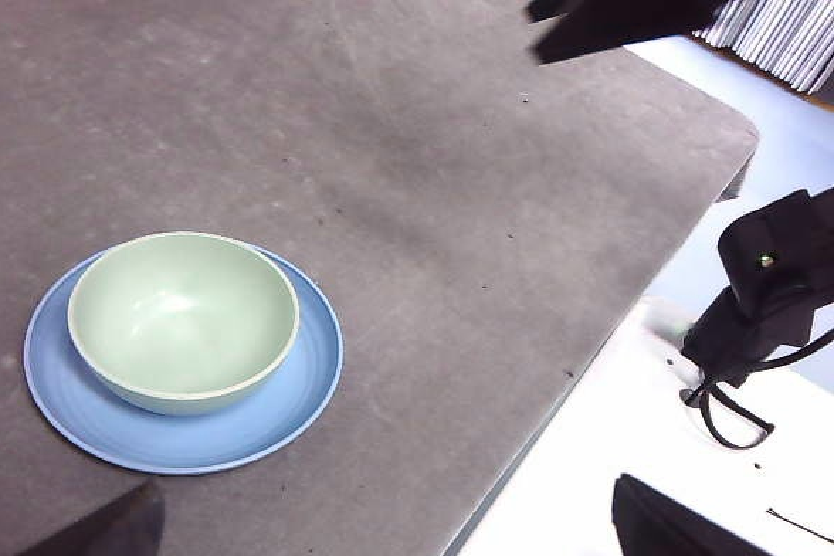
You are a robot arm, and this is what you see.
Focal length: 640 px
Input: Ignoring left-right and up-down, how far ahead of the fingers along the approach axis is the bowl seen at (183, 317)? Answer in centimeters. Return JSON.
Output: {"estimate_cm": 33.4}
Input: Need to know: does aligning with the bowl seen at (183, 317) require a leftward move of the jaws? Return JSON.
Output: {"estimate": true}
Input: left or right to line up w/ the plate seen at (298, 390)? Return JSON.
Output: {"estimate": "left"}
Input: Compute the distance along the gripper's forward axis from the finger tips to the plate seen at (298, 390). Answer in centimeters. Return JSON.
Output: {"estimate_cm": 29.8}
